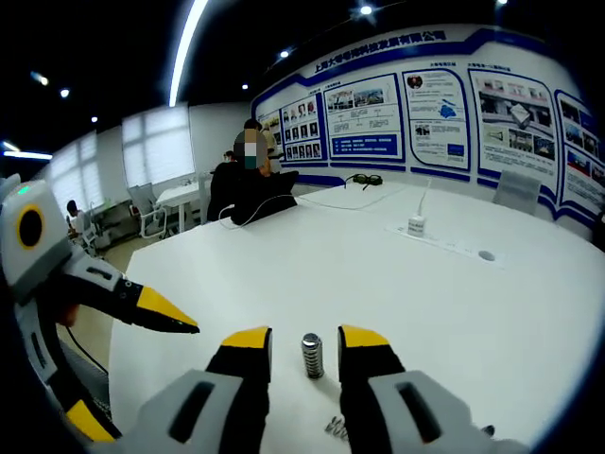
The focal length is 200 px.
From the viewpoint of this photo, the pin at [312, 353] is 0.129 m away.
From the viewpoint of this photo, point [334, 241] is 0.401 m away.
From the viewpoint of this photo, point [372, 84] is 1.769 m away.
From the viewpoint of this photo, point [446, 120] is 1.341 m away.
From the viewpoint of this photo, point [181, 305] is 0.245 m away.
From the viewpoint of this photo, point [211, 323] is 0.214 m away.
